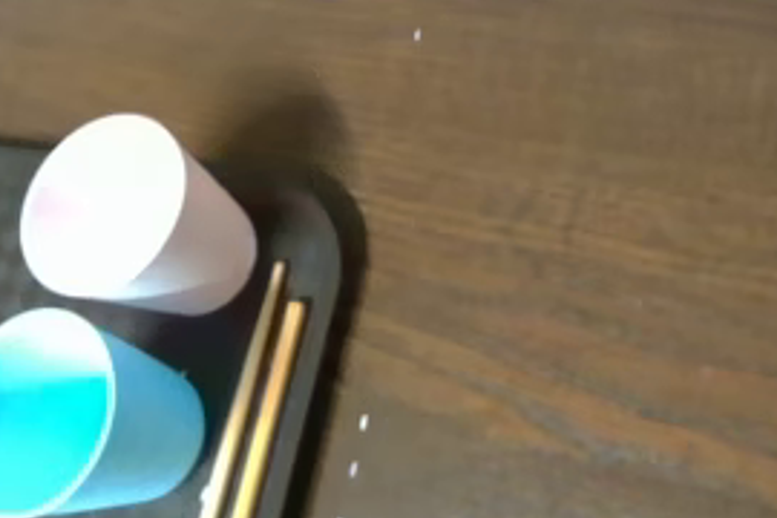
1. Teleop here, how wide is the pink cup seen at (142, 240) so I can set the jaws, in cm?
9.5
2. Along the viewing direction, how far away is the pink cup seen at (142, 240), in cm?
37.1
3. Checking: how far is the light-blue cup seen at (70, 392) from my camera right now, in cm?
39.4
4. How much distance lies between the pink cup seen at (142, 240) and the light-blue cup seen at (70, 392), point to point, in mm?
80
